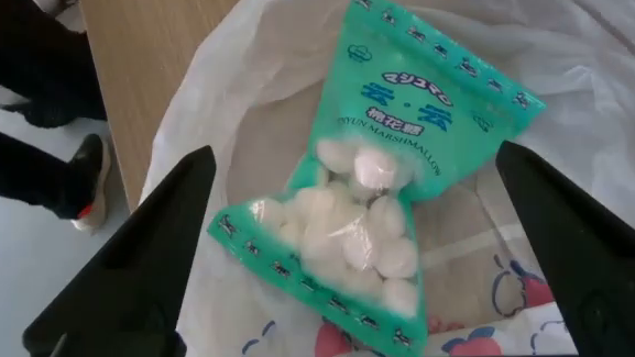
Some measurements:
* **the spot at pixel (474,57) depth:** 19.9cm
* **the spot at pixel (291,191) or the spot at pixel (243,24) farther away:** The spot at pixel (291,191)
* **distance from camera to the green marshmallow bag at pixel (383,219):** 20.1cm
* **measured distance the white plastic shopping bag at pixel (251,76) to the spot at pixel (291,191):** 7.4cm
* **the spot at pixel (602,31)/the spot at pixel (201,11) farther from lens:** The spot at pixel (201,11)
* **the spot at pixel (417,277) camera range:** 20.3cm
